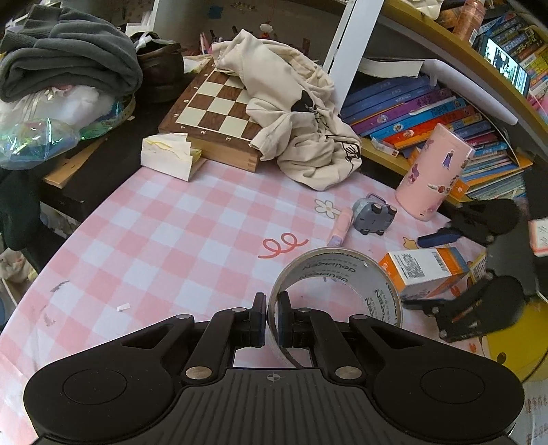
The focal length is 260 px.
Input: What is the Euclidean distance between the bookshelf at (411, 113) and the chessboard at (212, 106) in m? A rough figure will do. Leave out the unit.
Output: 0.39
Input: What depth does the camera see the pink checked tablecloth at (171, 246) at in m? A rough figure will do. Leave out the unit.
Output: 0.23
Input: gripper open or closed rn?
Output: closed
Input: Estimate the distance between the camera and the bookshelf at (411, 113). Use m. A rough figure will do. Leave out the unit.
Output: 0.42
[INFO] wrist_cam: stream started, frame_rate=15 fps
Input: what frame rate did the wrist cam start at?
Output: 15 fps
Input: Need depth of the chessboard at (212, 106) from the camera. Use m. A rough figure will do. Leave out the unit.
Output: 0.32
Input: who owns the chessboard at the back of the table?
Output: can't tell from the photo
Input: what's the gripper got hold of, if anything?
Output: the edge of a whitish ring
